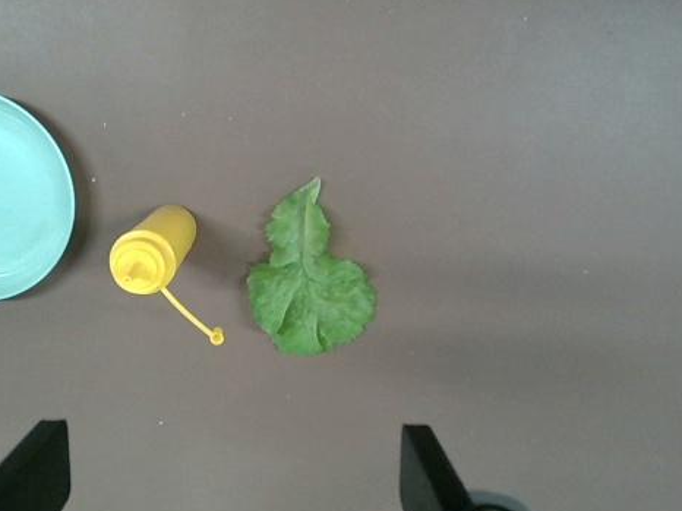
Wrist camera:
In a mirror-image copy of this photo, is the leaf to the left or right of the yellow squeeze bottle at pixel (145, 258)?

left

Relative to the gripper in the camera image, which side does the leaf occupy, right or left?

right

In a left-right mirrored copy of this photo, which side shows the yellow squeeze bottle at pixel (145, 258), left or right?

right

